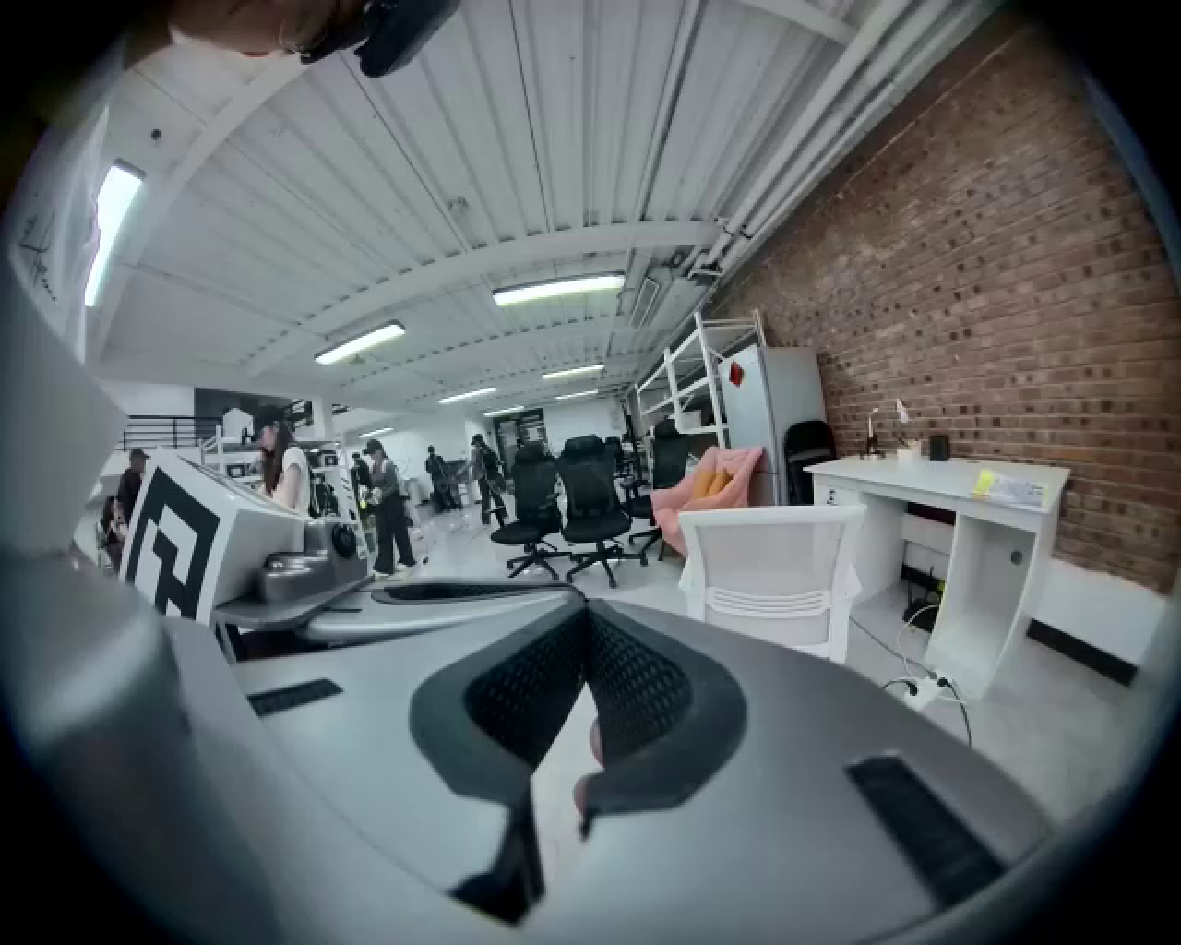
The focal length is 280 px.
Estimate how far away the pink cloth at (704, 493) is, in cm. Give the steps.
Actual size ≈ 88.5 cm
Endpoints: (661, 528), (761, 449)
Size in the image = √((761 − 661)² + (528 − 449)²) = 127 px
Depth = focal length × actual size / size in the image = 280 × 88.5 / 127 = 195.1 cm
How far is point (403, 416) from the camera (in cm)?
469.6
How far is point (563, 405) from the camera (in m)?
5.02
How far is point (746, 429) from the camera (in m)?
1.87
